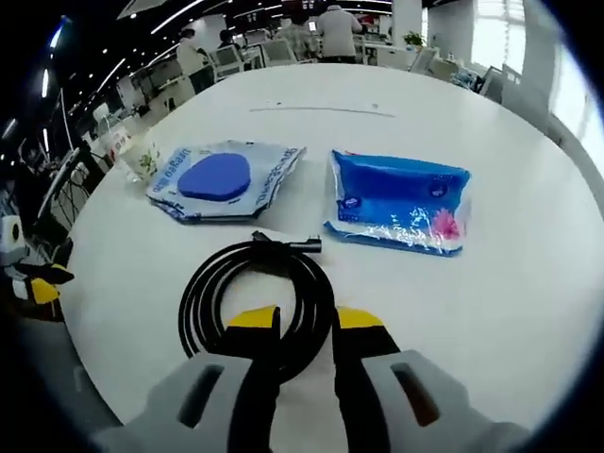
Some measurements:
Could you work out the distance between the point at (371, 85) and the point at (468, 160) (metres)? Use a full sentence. In the real scene, the point at (371, 85) and the point at (468, 160) are separated by 0.344 metres, point to point.
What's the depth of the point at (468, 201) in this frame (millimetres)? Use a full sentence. The camera sees the point at (468, 201) at a depth of 168 millimetres.
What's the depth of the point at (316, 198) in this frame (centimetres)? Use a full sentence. Along the camera's viewing axis, the point at (316, 198) is 19.1 centimetres out.
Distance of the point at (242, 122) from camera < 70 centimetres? yes
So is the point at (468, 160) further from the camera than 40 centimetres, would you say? no
